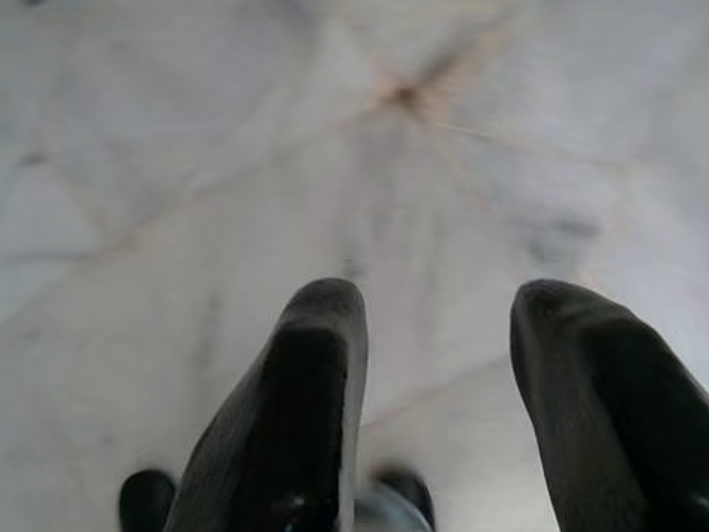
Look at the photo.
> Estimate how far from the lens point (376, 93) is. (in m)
The camera is 0.727 m from point (376, 93).
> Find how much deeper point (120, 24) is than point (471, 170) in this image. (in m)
Just about 0.146 m.
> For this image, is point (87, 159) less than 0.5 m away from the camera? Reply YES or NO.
NO
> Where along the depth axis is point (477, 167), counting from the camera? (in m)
Somewhere near 0.680 m.
